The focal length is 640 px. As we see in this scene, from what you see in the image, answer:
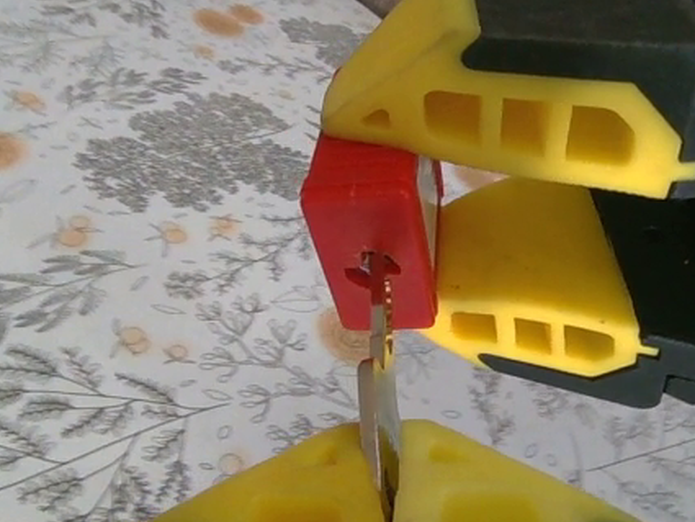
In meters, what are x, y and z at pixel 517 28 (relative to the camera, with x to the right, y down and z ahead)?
(0.025, -0.034, 0.090)

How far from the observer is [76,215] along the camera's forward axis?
0.310 m

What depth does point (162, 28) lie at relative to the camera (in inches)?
18.23

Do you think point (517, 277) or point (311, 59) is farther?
point (311, 59)

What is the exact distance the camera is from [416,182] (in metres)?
0.110

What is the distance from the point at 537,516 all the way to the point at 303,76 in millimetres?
467

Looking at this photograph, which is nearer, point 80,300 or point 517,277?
point 517,277

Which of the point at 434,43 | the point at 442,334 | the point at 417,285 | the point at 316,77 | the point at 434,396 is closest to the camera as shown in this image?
the point at 434,43

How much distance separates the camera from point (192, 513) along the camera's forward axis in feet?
0.233

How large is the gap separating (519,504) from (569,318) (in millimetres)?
62

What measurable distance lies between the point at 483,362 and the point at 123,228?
0.223 m

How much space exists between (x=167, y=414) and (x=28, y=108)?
7.77 inches

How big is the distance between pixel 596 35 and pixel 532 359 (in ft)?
0.247

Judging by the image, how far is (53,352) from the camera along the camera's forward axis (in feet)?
0.843

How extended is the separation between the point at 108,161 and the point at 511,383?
24.8 centimetres

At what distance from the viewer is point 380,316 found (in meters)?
0.102

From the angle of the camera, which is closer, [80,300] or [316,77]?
[80,300]

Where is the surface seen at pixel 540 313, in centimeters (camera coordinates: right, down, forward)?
(3.9, 1.1, 12.8)

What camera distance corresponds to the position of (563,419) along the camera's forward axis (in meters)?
0.342

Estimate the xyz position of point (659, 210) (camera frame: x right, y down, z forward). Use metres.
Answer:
(0.070, -0.011, 0.138)

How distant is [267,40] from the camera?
0.517 metres

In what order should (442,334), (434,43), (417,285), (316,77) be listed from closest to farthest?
(434,43)
(417,285)
(442,334)
(316,77)

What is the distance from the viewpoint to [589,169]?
3.85 inches
